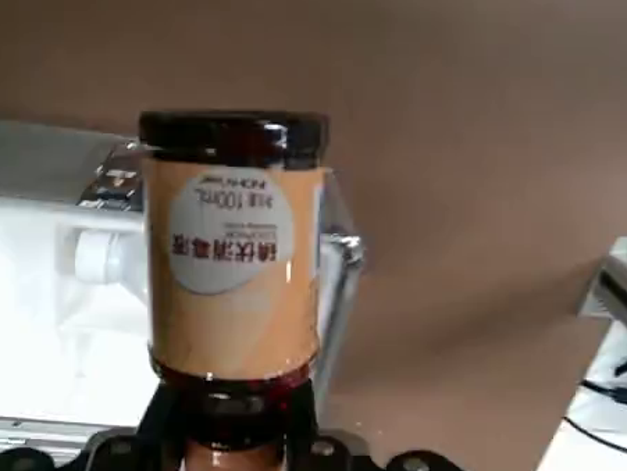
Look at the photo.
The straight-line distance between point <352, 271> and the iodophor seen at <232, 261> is 6.8in.
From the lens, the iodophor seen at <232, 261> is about 4.4in away.
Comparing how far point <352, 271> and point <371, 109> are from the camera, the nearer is point <352, 271>.
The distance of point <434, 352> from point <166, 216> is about 15.5in.
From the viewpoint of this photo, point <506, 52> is 13.9in away.
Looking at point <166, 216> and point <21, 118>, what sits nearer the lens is point <166, 216>.
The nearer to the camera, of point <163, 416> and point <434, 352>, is point <163, 416>.
